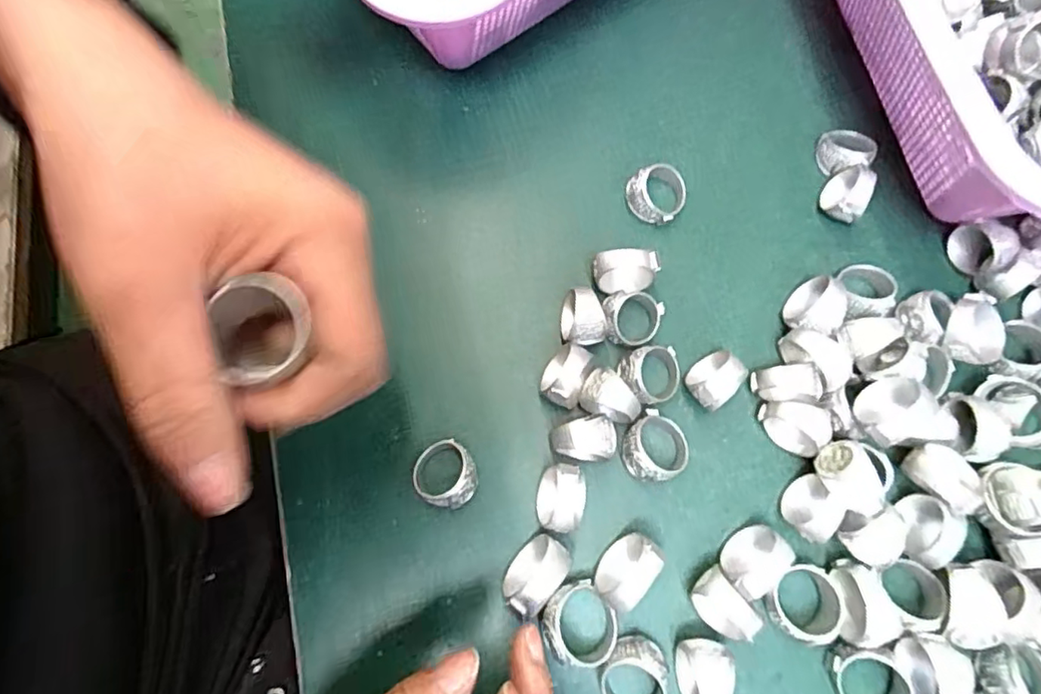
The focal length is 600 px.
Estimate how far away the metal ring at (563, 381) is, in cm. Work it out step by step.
Edges: (578, 345), (553, 404)
Physical size ~ 2.7 cm
Apparent size = sqrt((578 - 553)**2 + (404 - 345)**2) = 64 px
Depth = focal length * physical size / apparent size = 600 * 2.7 / 64 = 25.3 cm
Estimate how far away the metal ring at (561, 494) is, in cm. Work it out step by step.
Edges: (561, 462), (561, 534)
Physical size ~ 2.9 cm
Apparent size = 534 - 462 = 72 px
Depth = focal length * physical size / apparent size = 600 * 2.9 / 72 = 24.2 cm
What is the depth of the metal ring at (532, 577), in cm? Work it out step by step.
Edges: (560, 542), (510, 607)
Physical size ~ 3.1 cm
Apparent size = sqrt((560 - 510)**2 + (607 - 542)**2) = 82 px
Depth = focal length * physical size / apparent size = 600 * 3.1 / 82 = 22.7 cm
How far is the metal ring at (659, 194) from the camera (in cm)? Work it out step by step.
Edges: (656, 162), (656, 226)
Physical size ~ 3.0 cm
Apparent size = 226 - 162 = 64 px
Depth = focal length * physical size / apparent size = 600 * 3.0 / 64 = 28.1 cm
